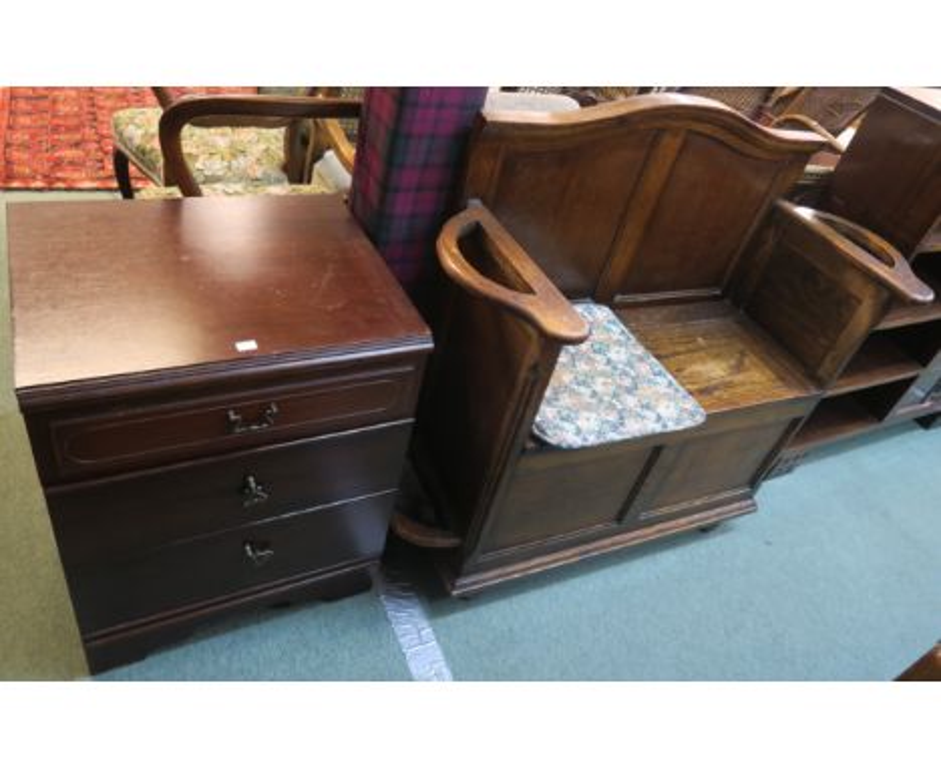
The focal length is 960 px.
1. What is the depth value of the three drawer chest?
Roughly 1.44 meters.
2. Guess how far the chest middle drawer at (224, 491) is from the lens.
1.59 meters from the camera.
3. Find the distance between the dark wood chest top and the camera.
Roughly 1.53 meters from the viewpoint.
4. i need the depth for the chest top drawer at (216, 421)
About 1.47 meters from the camera.
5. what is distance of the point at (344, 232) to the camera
The depth is 1.76 meters.
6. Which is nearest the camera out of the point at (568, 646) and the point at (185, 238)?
Pretty sure it's the point at (185, 238).
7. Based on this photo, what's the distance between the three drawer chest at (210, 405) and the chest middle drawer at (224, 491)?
Looks like 0.21 meters.
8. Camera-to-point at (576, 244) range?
Roughly 2.08 meters from the viewpoint.
